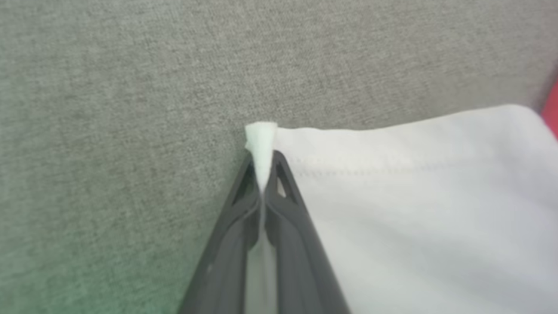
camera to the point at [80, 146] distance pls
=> It's 8.6 centimetres away.
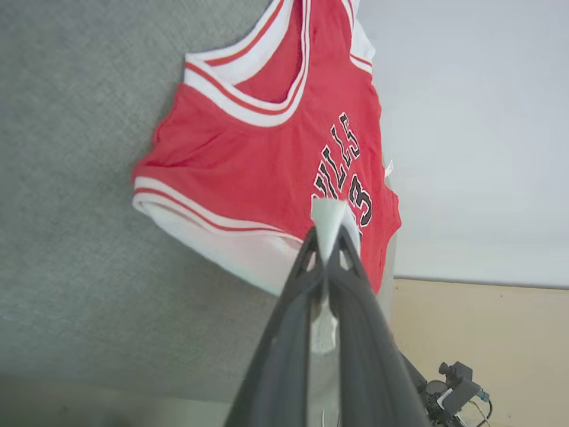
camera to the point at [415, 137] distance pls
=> It's 73.5 centimetres away.
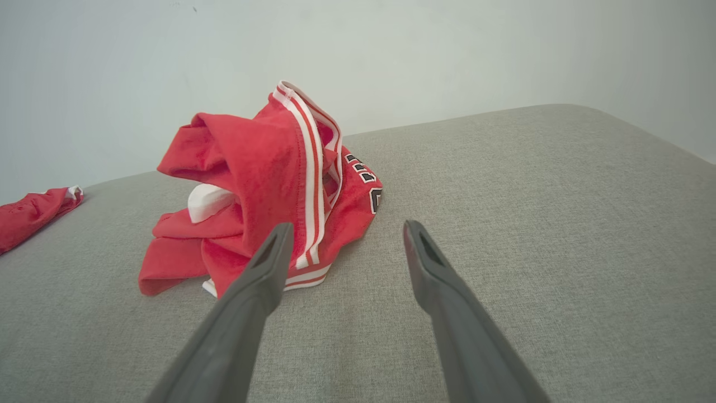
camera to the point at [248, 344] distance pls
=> It's 6.8 centimetres away.
